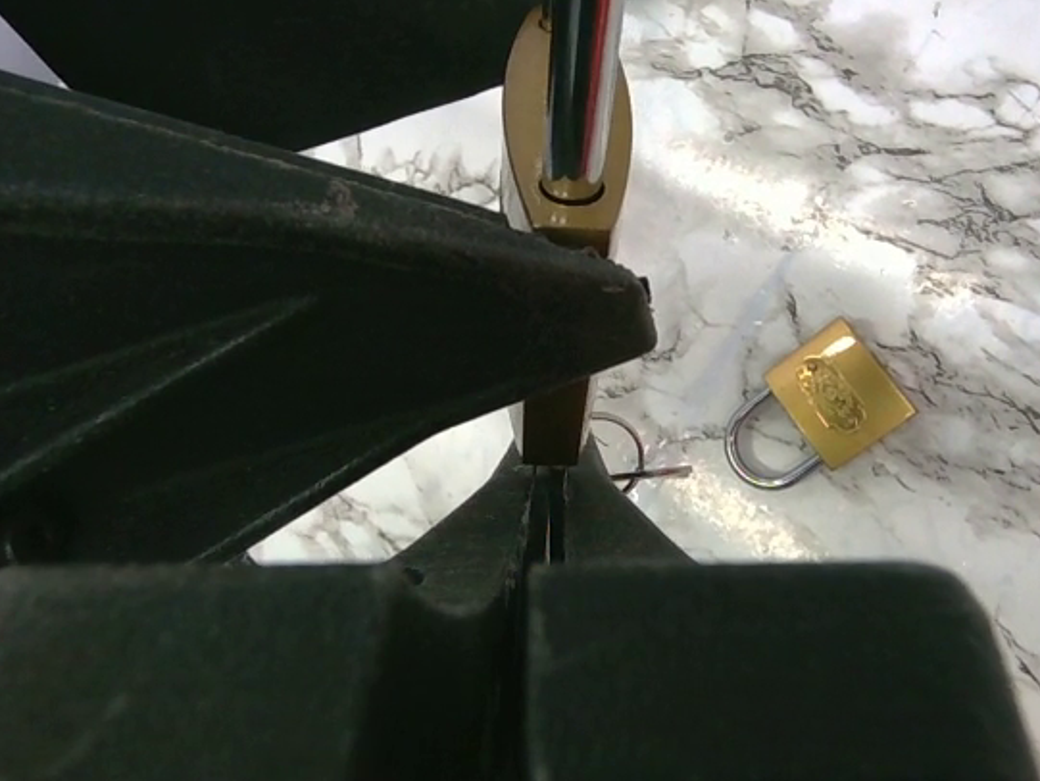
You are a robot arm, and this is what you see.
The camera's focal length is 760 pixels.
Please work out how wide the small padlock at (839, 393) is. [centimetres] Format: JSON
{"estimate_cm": 3.6}
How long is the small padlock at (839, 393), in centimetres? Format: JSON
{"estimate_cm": 5.7}
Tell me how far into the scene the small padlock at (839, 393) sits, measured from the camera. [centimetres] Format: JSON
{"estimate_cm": 22.6}
